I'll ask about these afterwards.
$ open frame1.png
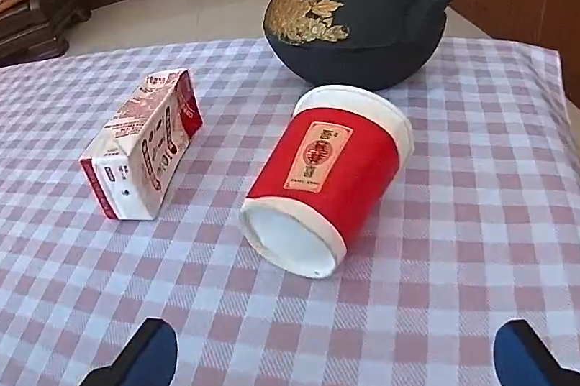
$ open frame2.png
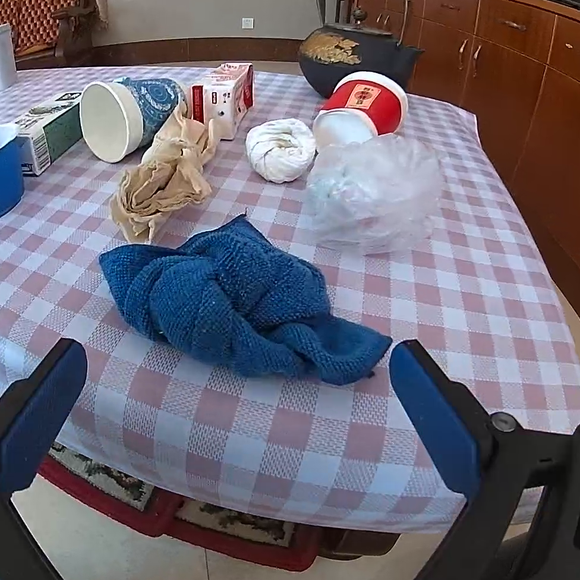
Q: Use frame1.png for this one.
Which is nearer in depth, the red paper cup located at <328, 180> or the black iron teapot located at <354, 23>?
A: red paper cup
